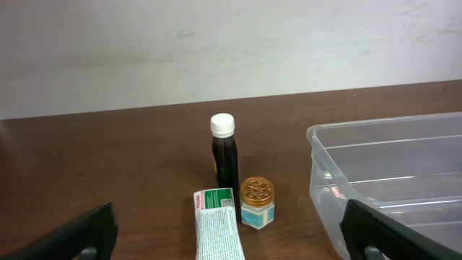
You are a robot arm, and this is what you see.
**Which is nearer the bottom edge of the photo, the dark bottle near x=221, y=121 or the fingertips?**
the fingertips

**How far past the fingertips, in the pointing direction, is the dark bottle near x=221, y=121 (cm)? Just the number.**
19.1

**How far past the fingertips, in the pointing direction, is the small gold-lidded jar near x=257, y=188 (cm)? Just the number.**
14.3

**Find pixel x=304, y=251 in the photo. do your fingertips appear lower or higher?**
higher

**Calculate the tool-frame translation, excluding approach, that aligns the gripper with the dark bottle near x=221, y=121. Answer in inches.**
0.4 to the left, then 1.7 down

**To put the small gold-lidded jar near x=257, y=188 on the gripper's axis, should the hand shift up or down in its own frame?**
down

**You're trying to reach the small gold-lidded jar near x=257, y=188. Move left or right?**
right

